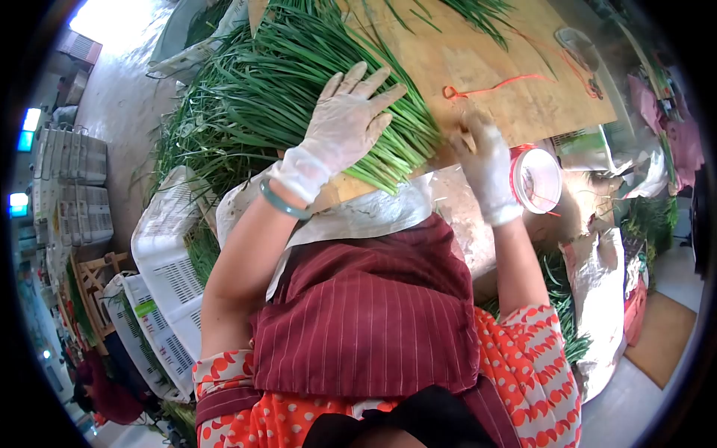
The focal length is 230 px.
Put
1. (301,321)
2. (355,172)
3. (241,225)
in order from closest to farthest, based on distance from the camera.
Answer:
(301,321) → (241,225) → (355,172)

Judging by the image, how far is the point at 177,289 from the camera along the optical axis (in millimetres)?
627

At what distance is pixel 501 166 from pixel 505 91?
217 millimetres

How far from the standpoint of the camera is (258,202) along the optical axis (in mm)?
220

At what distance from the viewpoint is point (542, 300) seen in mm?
232

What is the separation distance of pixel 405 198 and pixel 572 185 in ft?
3.418

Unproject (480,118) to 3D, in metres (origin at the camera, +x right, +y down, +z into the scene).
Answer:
(0.145, -0.127, 0.232)

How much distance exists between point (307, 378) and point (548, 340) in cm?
24.7

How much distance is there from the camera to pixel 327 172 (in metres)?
0.236

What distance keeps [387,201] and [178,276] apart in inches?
33.20

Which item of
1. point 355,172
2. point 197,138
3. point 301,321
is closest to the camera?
point 301,321

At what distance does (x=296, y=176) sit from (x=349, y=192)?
0.125m

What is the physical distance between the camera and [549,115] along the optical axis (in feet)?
0.985

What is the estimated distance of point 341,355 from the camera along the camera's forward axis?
0.156 m

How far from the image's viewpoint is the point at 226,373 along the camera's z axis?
0.144m

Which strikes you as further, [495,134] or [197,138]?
[197,138]

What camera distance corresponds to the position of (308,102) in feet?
0.947

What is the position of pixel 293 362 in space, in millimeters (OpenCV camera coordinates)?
(-52, 107, 147)

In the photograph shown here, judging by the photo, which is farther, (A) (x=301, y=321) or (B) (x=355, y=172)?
(B) (x=355, y=172)

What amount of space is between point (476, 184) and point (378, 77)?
0.578ft

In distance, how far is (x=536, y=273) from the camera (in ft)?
0.781

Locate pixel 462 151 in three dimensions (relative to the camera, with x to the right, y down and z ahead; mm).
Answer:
(122, -86, 249)
